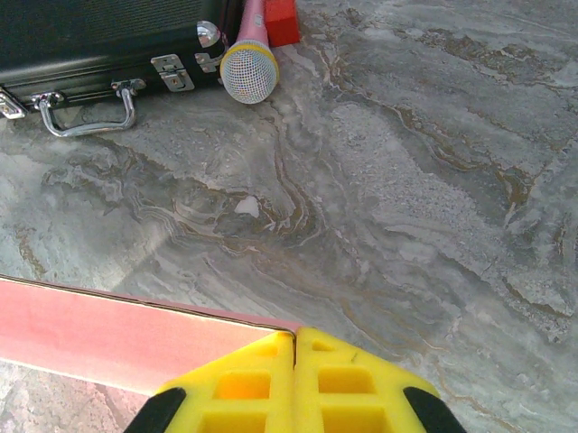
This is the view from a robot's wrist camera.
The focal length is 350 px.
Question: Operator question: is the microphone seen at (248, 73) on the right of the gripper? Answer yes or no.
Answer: no

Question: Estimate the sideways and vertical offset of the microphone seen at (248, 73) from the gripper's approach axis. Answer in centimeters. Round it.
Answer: Move the gripper 4 cm left and 5 cm up.

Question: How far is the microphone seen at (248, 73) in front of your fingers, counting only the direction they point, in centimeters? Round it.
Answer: About 25 cm, forward only.

